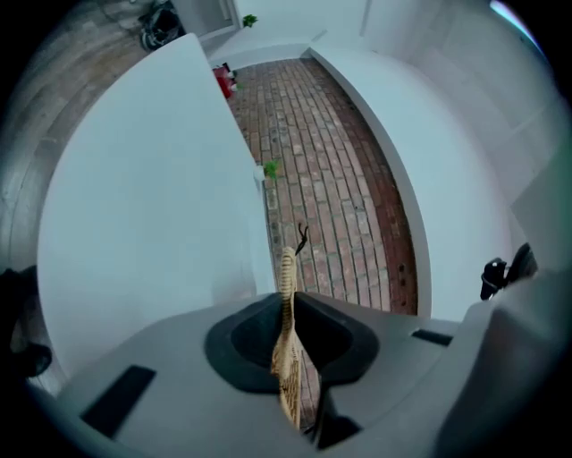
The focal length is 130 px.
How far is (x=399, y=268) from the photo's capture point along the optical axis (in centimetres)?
51.9

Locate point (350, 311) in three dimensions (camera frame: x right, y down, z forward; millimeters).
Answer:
(37, 49, 65)

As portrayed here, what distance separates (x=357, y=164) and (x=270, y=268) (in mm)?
672

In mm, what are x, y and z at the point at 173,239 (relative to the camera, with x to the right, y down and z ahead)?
(-119, 14, 118)

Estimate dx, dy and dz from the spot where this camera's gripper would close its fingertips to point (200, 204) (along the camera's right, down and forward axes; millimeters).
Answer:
(-130, -85, 62)

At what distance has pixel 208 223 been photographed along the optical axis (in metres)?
0.189

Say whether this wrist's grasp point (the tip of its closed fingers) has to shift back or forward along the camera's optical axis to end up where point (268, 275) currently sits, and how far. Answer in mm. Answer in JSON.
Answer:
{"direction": "forward", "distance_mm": 380}

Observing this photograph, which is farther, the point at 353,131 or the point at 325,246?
the point at 353,131

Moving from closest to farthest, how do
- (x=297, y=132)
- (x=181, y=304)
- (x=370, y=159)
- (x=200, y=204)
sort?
(x=181, y=304)
(x=200, y=204)
(x=370, y=159)
(x=297, y=132)

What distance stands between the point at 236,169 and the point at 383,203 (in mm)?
666

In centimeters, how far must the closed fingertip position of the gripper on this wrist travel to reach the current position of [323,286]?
49.7

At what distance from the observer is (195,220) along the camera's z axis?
0.517ft

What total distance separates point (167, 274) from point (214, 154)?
21.4cm

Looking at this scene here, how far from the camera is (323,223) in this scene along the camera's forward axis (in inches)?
22.99

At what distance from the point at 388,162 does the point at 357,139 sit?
22.3 centimetres

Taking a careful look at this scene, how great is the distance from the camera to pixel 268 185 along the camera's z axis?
63.3cm

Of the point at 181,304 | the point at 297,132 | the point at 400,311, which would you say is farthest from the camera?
the point at 297,132

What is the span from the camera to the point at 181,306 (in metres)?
0.108

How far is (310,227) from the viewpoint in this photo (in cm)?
58.4

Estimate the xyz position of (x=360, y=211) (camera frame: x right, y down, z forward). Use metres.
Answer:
(0.348, -0.070, 0.582)

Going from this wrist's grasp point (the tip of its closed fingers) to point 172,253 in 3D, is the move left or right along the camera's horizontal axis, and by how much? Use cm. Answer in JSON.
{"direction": "left", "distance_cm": 12.5}

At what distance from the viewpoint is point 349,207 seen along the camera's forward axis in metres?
0.589

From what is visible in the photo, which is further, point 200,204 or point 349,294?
point 349,294

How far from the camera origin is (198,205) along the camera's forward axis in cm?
16.8

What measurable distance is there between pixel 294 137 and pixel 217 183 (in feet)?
2.112

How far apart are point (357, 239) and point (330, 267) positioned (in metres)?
0.177

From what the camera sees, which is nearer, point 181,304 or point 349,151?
point 181,304
